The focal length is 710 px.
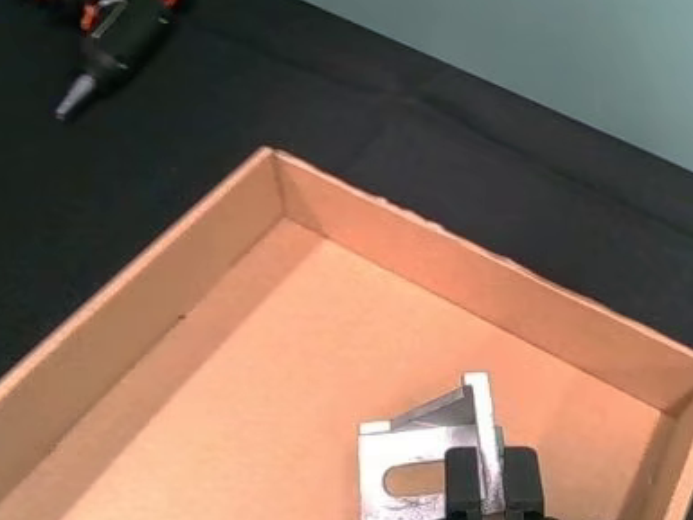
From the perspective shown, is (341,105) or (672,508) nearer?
(672,508)

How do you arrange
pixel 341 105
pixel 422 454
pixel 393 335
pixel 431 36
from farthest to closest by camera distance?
pixel 431 36 > pixel 341 105 > pixel 393 335 > pixel 422 454

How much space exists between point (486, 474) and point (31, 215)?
0.259 meters

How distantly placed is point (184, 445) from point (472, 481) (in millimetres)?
144

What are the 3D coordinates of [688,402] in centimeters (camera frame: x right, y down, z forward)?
(12.7, 5.3, 25.1)

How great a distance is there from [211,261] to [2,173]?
12.7cm

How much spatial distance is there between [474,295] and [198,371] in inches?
4.37

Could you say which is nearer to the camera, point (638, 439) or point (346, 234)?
point (638, 439)

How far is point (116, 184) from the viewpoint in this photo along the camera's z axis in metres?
0.348

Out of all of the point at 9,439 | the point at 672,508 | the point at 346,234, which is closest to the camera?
the point at 672,508

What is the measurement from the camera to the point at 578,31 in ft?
2.062

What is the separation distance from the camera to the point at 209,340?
11.45 inches

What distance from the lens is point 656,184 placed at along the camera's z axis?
333mm

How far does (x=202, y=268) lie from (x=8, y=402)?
0.278 ft

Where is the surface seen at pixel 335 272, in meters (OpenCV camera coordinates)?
(-0.004, 0.005, 0.308)

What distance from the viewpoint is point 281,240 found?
0.320m

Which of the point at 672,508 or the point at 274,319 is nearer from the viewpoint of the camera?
the point at 672,508

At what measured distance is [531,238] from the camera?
1.044ft

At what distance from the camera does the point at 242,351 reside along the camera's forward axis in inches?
11.28

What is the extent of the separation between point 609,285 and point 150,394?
19.3cm

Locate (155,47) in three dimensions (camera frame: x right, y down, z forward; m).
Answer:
(-0.106, -0.120, 0.410)

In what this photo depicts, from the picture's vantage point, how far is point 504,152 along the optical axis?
0.350 meters

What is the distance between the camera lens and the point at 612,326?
24.8 cm
